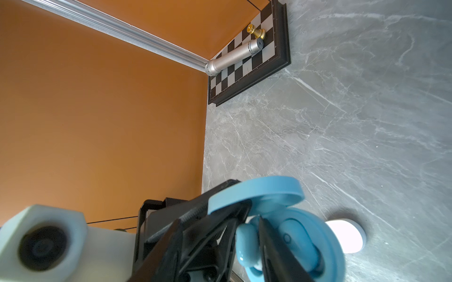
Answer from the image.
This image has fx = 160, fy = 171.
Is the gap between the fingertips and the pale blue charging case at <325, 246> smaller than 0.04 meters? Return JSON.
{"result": false}

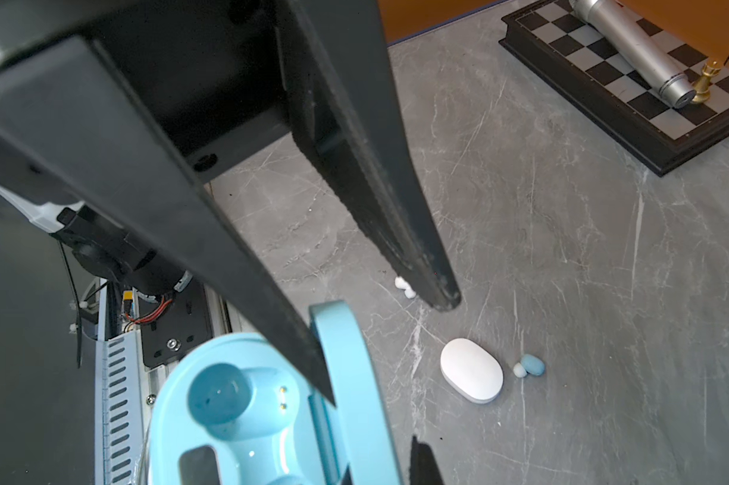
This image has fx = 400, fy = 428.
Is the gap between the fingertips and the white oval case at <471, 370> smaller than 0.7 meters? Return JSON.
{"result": true}

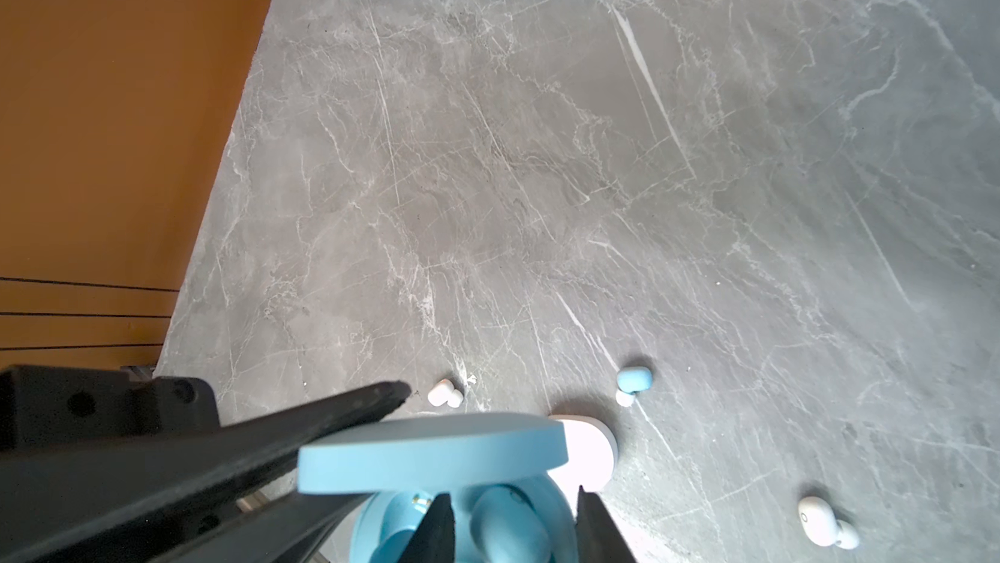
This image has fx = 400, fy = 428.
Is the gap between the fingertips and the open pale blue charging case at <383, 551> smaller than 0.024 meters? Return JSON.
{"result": false}

